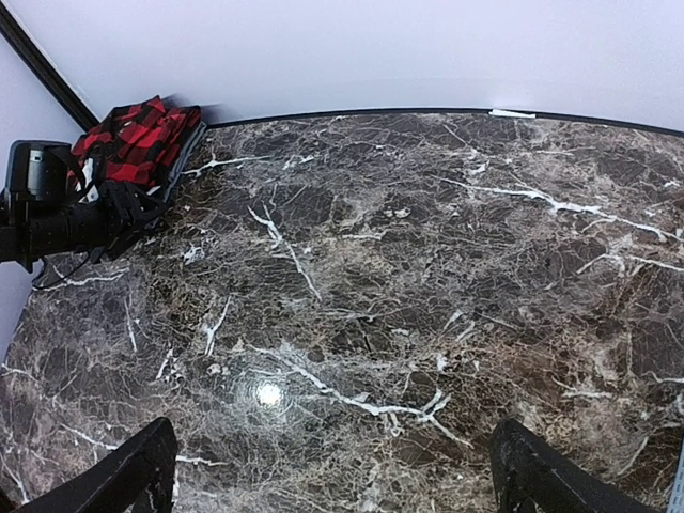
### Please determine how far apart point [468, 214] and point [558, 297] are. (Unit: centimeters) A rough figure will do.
13 centimeters

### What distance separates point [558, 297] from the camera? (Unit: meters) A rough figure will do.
0.29 meters

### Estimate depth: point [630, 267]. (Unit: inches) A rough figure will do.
11 inches

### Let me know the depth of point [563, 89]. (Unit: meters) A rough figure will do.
0.38 meters

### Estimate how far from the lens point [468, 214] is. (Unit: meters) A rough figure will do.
0.36 meters

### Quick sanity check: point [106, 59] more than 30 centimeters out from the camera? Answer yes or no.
yes

